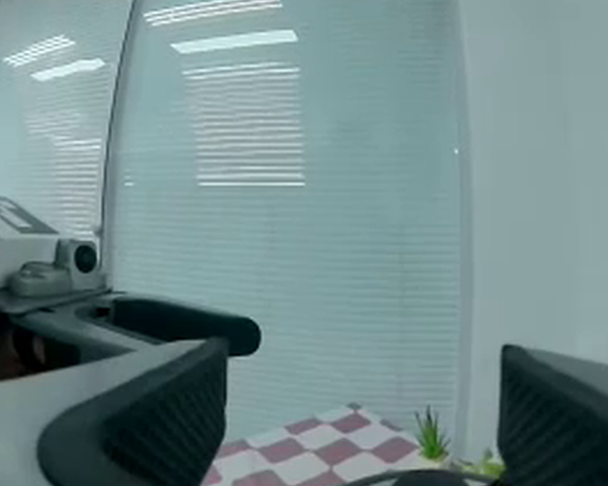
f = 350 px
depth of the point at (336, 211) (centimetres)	87.5
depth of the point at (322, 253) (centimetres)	89.0
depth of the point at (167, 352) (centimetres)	8.6
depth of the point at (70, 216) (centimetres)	110.0
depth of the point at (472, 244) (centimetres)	77.5
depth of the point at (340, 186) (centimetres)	86.9
